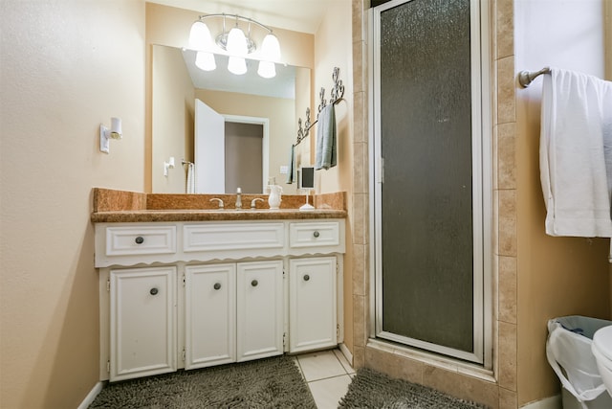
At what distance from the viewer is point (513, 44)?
3.35 feet

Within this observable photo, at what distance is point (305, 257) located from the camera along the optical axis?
150 cm

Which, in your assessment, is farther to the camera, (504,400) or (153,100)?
(153,100)

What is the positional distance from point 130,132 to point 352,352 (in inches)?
72.2

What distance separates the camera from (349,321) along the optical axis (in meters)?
1.49

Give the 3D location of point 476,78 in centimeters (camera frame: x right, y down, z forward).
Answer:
(75, -56, 113)

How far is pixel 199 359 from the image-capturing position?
1.32 m

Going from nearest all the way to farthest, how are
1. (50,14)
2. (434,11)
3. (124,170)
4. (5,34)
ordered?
(5,34) < (50,14) < (434,11) < (124,170)

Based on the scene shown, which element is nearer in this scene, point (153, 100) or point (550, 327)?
point (550, 327)

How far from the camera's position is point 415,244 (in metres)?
1.28

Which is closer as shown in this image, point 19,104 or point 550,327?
point 19,104

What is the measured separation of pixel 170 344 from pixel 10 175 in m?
0.96

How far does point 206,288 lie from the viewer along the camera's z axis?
4.37 ft

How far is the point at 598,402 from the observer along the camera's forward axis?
0.95m

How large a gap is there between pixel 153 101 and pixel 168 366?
167 cm

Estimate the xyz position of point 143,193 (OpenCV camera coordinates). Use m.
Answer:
(-1.10, -0.08, 1.75)

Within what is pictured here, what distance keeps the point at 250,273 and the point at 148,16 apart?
1.93m

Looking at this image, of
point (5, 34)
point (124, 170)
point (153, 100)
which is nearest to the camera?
point (5, 34)

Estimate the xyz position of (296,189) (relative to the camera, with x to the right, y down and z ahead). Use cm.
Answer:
(-7, -13, 210)

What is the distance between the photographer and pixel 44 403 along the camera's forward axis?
2.90 ft

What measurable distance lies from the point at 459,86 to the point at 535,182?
1.71 feet

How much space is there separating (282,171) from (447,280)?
1369mm

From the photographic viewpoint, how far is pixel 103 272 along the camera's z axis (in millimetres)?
1206
